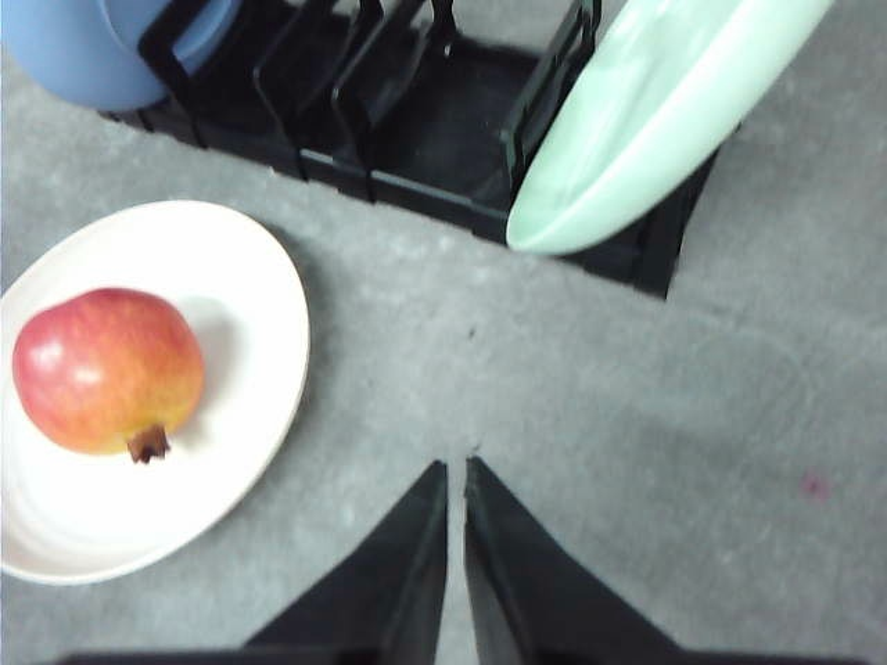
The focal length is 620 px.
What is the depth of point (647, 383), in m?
0.282
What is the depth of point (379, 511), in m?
0.284
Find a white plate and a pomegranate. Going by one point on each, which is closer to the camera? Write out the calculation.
White plate: at (251, 277), depth: about 34.5 cm
Pomegranate: at (106, 369), depth: about 26.6 cm
Compare the depths: 26.6 < 34.5
Closer to the camera: pomegranate
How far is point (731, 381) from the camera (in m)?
0.274
